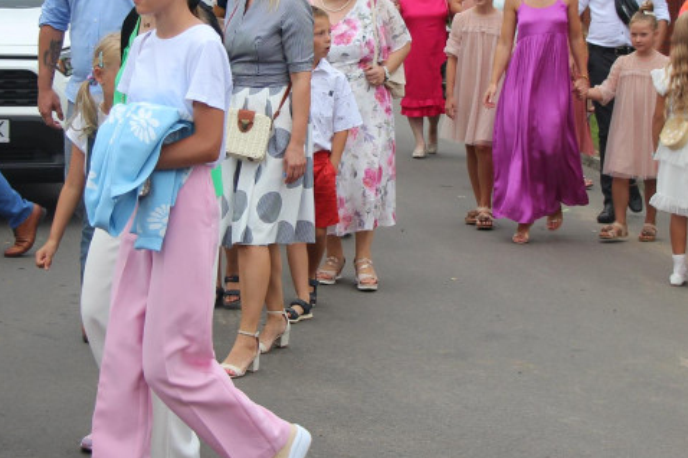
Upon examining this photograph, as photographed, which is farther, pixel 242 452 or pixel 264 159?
pixel 264 159

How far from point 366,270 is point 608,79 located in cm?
289

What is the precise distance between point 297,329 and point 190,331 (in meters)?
2.98

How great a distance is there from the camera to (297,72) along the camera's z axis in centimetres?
656

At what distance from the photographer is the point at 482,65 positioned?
11415 millimetres

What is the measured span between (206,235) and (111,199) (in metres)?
0.34

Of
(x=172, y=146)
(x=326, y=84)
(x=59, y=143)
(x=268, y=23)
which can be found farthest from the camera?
(x=59, y=143)

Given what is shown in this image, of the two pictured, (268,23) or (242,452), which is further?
(268,23)

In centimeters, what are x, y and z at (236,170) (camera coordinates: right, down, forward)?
(-49, -27, 678)

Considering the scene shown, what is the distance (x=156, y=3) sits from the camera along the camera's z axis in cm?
451

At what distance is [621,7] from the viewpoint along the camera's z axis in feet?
36.0

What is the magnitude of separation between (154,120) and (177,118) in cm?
8

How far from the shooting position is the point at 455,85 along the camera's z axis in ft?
38.7

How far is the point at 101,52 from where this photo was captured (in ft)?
17.9

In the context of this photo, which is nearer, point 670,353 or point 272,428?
point 272,428

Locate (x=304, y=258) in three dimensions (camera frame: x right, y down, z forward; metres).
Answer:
(-0.20, 0.15, 7.35)

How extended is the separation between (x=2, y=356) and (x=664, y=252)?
4.83 metres

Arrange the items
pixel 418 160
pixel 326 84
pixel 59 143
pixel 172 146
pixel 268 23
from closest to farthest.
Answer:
pixel 172 146 < pixel 268 23 < pixel 326 84 < pixel 59 143 < pixel 418 160

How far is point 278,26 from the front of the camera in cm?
657

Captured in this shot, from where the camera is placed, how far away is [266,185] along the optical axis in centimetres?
676

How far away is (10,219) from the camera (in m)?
9.05

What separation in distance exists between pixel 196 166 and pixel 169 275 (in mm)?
348

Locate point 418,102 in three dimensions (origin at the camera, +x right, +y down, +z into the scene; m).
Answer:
(0.70, -1.18, 13.90)
